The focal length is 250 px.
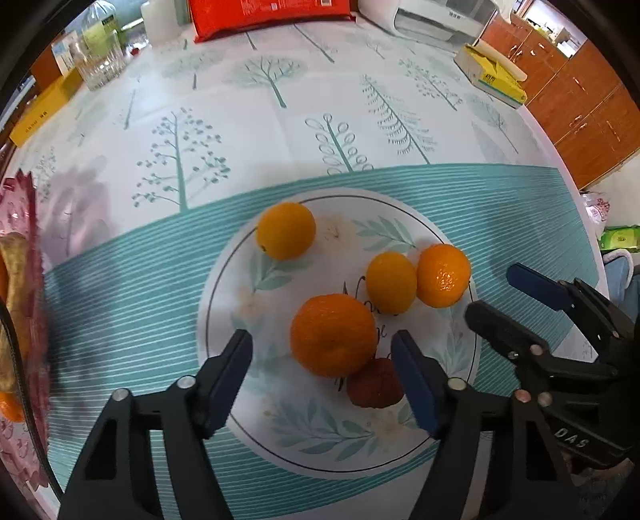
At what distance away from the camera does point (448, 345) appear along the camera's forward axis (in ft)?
0.503

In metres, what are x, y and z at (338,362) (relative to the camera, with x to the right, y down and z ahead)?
(0.009, 0.043, 0.110)

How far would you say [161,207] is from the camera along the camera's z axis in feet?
0.490

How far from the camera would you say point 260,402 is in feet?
0.423

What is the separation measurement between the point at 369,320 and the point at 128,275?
0.159 metres

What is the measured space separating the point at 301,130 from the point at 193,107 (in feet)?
0.375

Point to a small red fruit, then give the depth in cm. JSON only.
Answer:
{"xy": [374, 384], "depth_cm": 11.6}

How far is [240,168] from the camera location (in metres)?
0.165

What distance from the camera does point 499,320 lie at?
0.099 m

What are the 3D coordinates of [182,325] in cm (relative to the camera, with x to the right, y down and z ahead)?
(-8.4, 3.3, 13.3)

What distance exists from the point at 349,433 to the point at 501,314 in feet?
0.372

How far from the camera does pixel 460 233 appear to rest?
179 millimetres

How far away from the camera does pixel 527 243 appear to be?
0.634ft

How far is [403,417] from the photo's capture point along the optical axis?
0.449 ft

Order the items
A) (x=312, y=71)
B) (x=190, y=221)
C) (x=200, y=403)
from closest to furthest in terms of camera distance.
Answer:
(x=200, y=403) → (x=190, y=221) → (x=312, y=71)

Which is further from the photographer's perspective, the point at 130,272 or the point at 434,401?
the point at 130,272

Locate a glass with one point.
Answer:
[98, 60]

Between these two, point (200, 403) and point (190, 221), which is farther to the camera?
point (190, 221)

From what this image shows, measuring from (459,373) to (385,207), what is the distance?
13.6 centimetres

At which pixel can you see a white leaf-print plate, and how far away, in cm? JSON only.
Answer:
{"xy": [240, 288], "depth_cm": 14.4}
